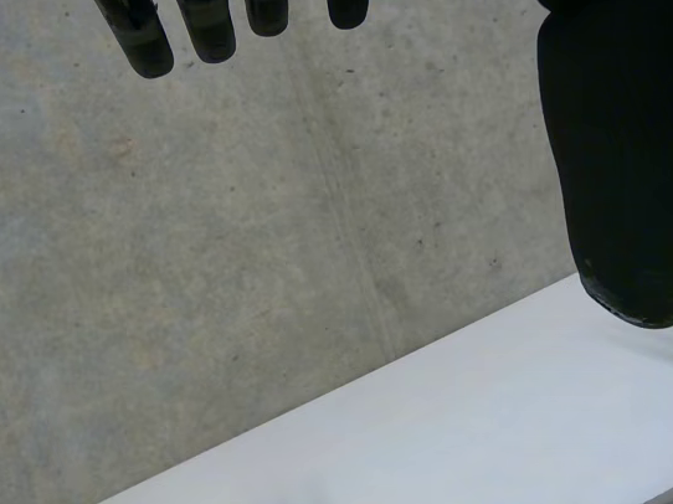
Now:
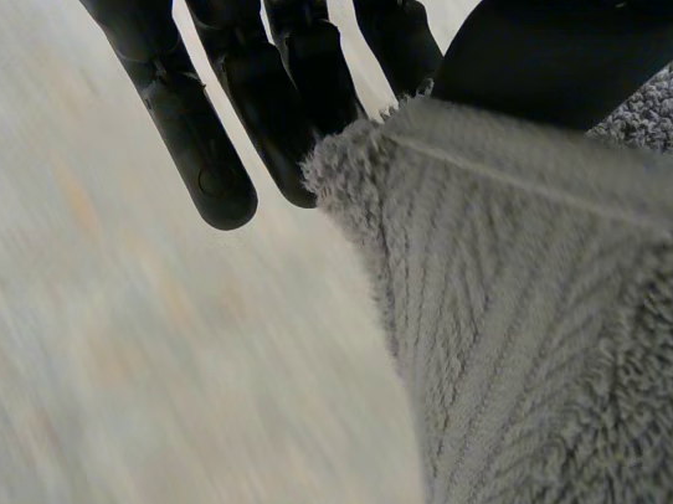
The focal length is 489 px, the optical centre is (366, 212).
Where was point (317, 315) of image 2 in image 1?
[202, 188]
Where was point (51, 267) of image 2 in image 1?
out of view
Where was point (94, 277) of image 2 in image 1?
out of view
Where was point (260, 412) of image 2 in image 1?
[134, 259]
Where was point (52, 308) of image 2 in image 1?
out of view
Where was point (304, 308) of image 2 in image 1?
[192, 180]
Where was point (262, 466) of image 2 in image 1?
[129, 302]
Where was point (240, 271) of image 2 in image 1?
[137, 133]
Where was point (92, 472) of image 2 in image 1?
out of view
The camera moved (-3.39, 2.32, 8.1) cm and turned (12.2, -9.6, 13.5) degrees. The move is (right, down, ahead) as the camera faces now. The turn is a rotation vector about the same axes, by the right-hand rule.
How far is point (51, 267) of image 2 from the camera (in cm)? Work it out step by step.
In image 1: out of view, so can't triangulate
Depth ≈ 54.7 cm
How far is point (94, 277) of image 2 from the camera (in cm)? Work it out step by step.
In image 1: out of view, so can't triangulate
Depth ≈ 55.0 cm
